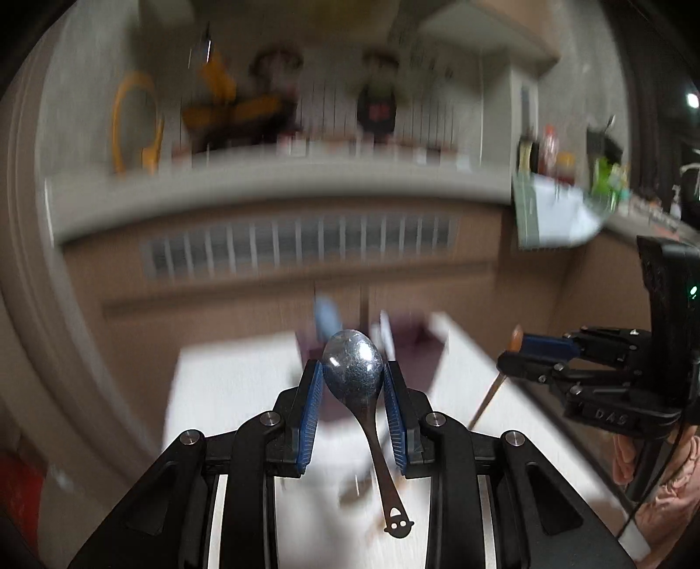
Measuring x from the photo's centre, increasing to the right, is the grey vent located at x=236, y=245's horizontal error positive or negative?
(A) negative
(B) positive
(A) negative
If the left and right halves of the photo were swapped, would the grey vent end up in the left half?
(A) yes
(B) no
(B) no
